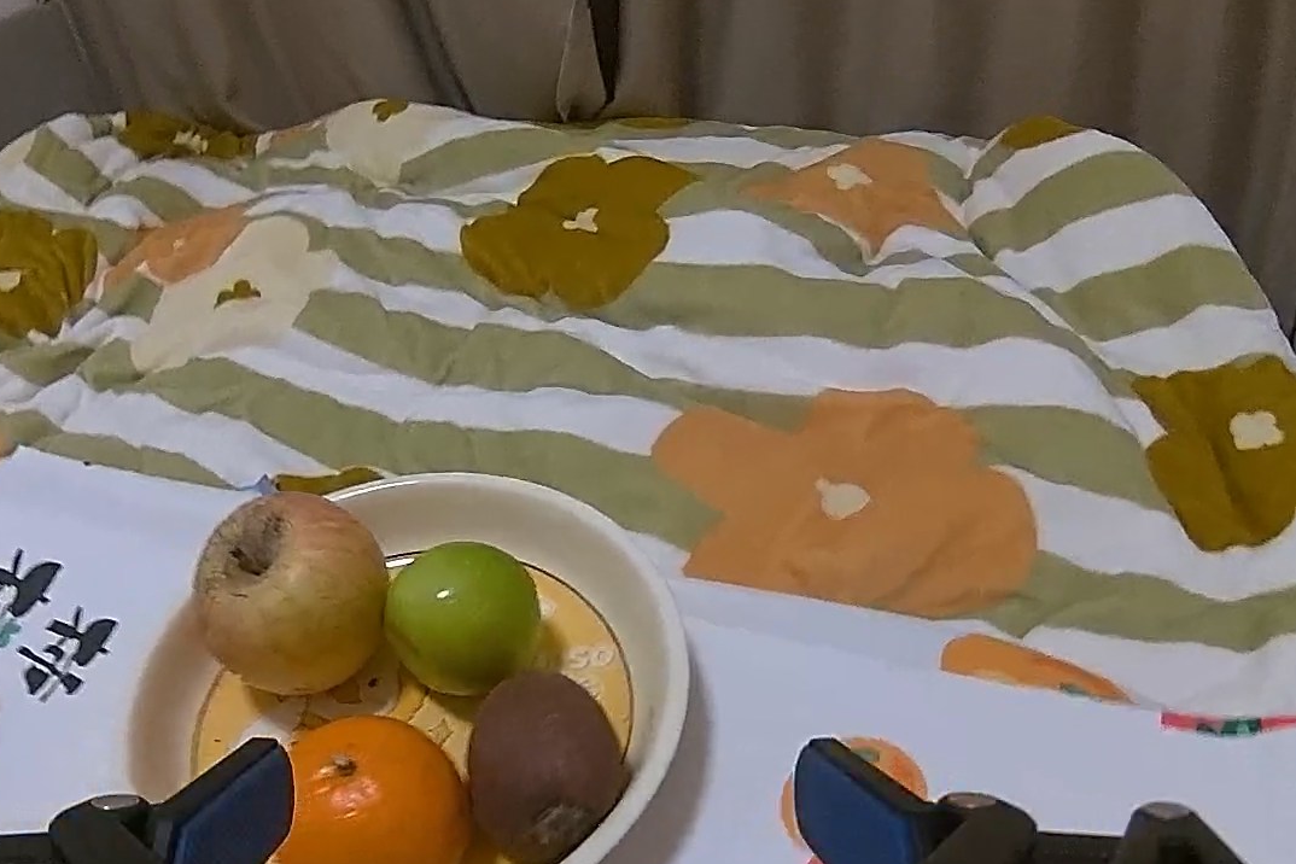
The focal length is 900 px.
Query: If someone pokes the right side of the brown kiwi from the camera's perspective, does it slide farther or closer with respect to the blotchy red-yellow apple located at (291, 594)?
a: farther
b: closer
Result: b
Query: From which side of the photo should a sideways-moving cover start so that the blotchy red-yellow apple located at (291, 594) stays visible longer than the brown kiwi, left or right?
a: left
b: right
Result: b
